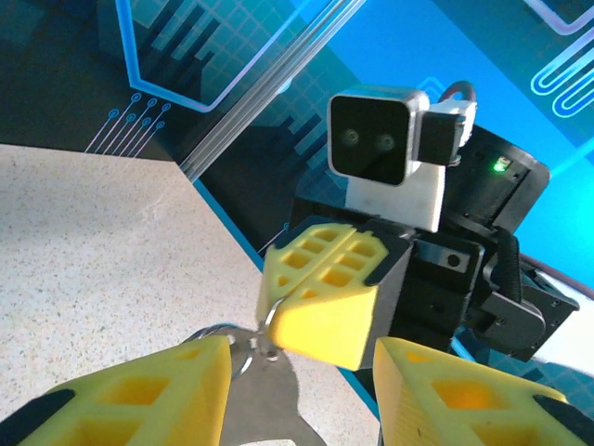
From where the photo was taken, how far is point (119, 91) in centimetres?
53.2

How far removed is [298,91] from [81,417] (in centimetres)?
77.8

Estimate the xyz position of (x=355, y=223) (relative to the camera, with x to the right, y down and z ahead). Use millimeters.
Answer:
(30, 1, 186)

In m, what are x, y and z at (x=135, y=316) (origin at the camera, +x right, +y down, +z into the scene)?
(-0.199, 0.116, 0.443)

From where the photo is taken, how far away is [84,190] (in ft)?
1.72

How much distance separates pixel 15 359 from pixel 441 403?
38.4cm

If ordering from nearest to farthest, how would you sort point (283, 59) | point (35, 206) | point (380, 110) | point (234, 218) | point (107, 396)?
1. point (107, 396)
2. point (380, 110)
3. point (35, 206)
4. point (283, 59)
5. point (234, 218)

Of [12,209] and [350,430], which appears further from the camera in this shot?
[350,430]

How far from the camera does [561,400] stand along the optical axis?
2.43 inches

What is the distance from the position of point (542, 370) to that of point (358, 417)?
344 millimetres

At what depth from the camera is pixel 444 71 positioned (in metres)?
0.68

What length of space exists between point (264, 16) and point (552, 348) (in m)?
0.62

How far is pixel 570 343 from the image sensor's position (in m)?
0.26

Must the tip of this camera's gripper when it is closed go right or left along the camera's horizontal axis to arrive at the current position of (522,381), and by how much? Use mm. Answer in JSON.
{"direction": "right", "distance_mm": 41}

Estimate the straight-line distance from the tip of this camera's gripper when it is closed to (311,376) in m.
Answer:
0.60

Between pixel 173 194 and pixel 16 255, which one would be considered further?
pixel 173 194

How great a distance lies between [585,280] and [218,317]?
64.3 centimetres

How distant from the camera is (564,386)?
63.8 centimetres

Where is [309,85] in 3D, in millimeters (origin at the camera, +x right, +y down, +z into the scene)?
(27, -290, 761)

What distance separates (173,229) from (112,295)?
206 mm

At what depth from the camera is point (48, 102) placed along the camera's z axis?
0.47 meters

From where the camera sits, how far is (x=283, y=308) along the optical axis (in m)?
0.12

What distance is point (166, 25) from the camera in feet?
1.63

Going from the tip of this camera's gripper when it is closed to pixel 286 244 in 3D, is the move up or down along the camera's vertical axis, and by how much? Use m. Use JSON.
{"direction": "up", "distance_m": 0.025}

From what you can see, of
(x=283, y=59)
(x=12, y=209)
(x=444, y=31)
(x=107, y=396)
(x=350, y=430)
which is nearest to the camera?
(x=107, y=396)

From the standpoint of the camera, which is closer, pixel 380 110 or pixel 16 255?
pixel 380 110

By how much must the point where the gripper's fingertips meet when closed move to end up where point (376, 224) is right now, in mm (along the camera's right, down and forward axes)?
(37, -33, 80)
